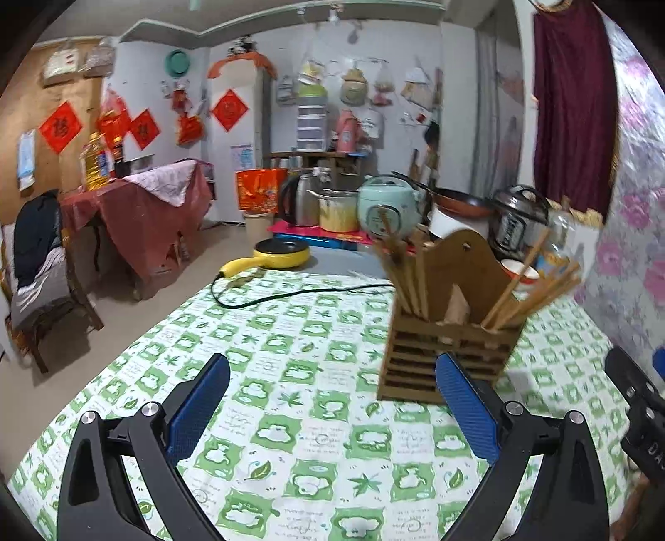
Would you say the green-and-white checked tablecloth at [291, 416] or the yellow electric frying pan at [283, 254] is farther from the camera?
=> The yellow electric frying pan is further.
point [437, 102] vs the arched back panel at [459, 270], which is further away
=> It's point [437, 102].
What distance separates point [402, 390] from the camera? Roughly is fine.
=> Around 269 millimetres.
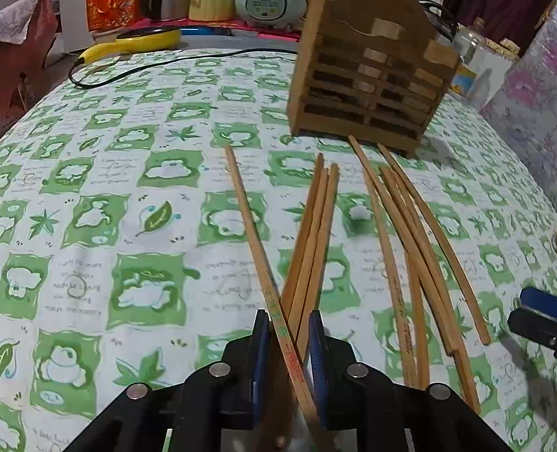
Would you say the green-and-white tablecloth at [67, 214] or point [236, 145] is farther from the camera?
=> Point [236, 145] is further.
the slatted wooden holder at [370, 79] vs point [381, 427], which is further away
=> It's the slatted wooden holder at [370, 79].
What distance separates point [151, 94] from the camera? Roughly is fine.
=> Around 267 millimetres.
